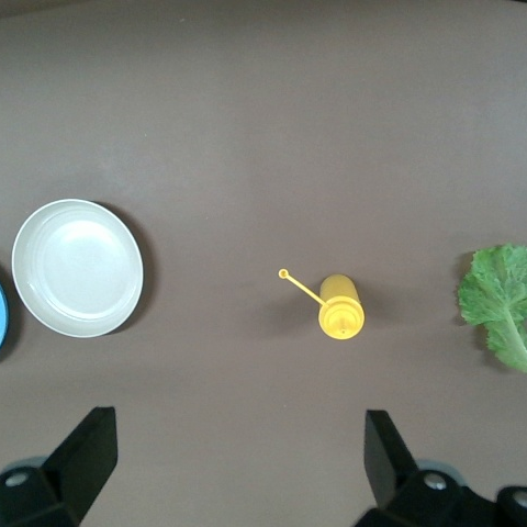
### If one arm comes in from the left edge of the photo and another from the right, which arm is nearer to the cream-white plate located at <76, 255>, right or left? Format: JSON
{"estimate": "left"}

### Should a centred tool travel away from or towards the left side of the frame to grab the lettuce leaf located at <505, 288>? Format: JSON
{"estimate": "away from"}

### Scanning the picture right to left like Arabic text, which would you reach first, the yellow bottle located at <342, 317> or the lettuce leaf located at <505, 288>? Format: JSON
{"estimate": "the lettuce leaf"}

